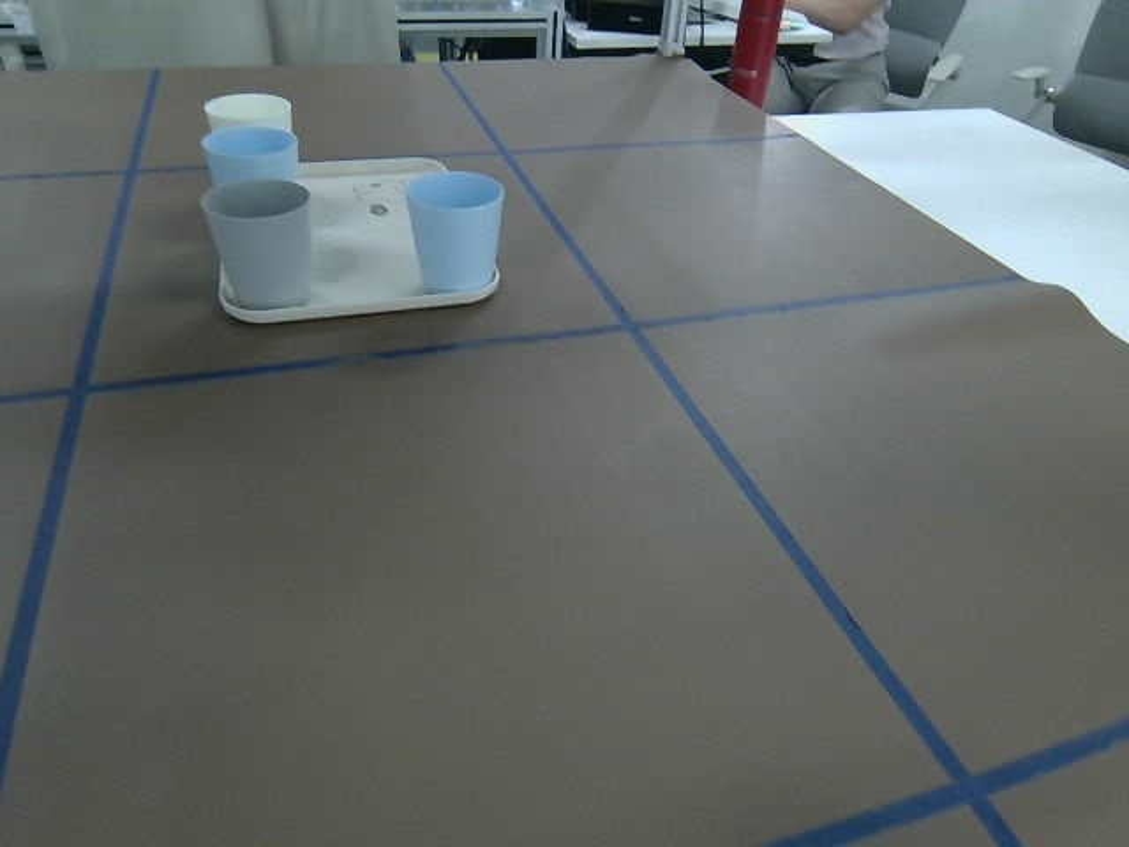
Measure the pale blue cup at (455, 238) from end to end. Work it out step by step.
Real size ≈ 9.8 cm
Edge pixels: (455, 172), (455, 292)
Apparent size = 292 - 172 = 120 px
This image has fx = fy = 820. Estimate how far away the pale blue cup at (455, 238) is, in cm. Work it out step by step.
Depth = focal length * real size / apparent size = 820 * 9.8 / 120 = 67.0 cm
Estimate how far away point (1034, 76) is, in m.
2.426
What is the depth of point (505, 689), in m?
0.382
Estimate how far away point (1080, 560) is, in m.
0.471
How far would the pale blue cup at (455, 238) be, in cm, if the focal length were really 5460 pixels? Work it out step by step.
Depth = focal length * real size / apparent size = 5460 * 9.8 / 120 = 445.9 cm
